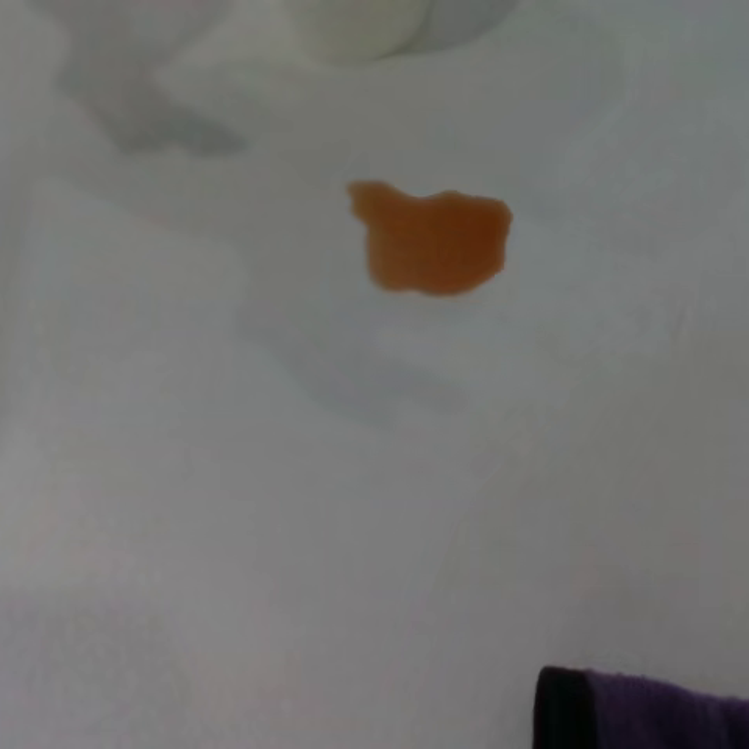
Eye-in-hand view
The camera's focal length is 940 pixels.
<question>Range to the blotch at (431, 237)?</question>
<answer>Its depth is about 29.4 centimetres.</answer>
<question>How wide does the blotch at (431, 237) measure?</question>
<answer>Approximately 4.3 centimetres.</answer>
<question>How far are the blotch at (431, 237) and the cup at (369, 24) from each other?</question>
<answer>~8.4 centimetres</answer>
